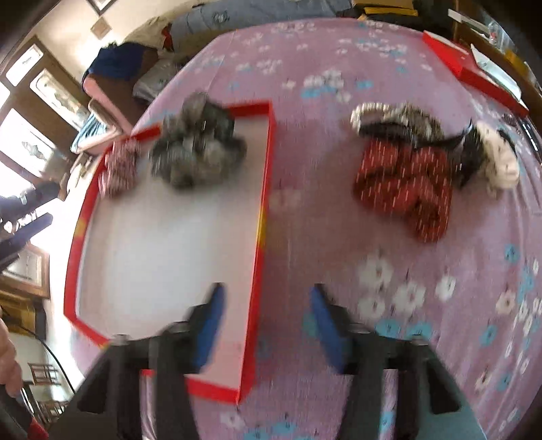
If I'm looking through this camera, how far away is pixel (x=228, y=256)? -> Approximately 16.3 cm.
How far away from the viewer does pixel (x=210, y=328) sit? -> Approximately 8.4 cm.
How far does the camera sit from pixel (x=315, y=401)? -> Approximately 11.4 cm.
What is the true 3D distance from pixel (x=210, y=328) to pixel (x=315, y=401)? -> Approximately 10.7 cm.
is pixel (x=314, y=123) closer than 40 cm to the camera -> Yes.
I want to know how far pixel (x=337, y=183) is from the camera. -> Approximately 16.5 cm.
